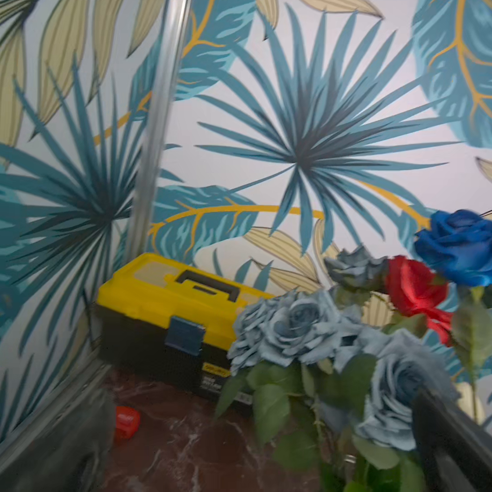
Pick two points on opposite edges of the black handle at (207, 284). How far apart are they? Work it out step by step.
True size ≈ 13.1 cm
Edges: (179, 274), (238, 295)
Size in the image = √((238 - 179)² + (295 - 274)²) = 63 px
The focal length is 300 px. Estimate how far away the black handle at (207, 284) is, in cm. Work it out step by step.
Depth = focal length × true size / size in the image = 300 × 13.1 / 63 = 62.4 cm
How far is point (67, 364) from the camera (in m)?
0.593
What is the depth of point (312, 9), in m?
0.569
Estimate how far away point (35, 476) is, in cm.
6.2
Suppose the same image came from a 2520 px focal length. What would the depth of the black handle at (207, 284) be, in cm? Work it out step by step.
Depth = focal length × true size / size in the image = 2520 × 13.1 / 63 = 524.0 cm
